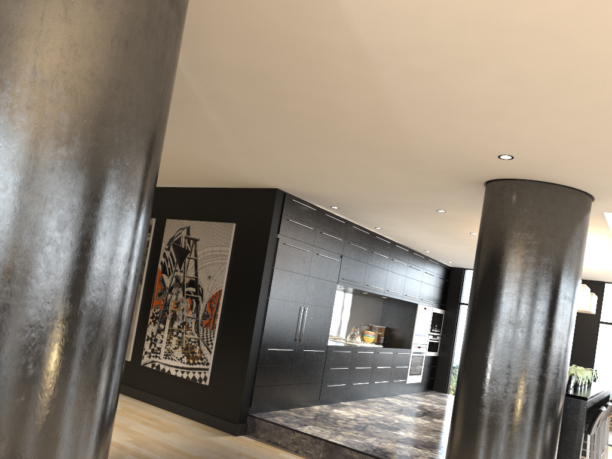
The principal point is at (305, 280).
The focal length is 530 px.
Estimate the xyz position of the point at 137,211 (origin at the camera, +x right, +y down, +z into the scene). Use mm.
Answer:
(-380, -155, 1187)

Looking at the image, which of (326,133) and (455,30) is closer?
(455,30)

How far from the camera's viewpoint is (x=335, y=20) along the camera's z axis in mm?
2250

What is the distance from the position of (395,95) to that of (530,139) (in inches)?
37.3

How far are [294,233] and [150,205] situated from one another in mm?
4891

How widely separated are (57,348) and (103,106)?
0.49 meters

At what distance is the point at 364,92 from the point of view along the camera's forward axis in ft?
9.64

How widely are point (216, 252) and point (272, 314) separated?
0.99 m

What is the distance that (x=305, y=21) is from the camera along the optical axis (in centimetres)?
229

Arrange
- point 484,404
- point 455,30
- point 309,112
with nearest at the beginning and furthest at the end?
point 455,30
point 309,112
point 484,404

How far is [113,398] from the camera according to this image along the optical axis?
4.00 feet

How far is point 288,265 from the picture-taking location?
6103 mm

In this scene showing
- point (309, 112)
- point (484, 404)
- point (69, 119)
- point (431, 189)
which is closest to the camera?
point (69, 119)

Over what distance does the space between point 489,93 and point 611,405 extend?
214 inches

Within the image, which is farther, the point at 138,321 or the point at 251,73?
the point at 138,321

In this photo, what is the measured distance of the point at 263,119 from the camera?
3.66 m

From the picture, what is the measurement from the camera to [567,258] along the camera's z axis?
406 cm

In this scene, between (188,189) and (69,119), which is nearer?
(69,119)

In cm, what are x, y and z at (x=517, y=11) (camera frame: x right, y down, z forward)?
(80, -101, 198)

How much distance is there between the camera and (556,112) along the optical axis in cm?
279

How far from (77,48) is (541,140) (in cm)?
291

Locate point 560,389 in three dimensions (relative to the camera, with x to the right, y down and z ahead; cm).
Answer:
(197, 85, 408)

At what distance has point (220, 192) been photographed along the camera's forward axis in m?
6.29
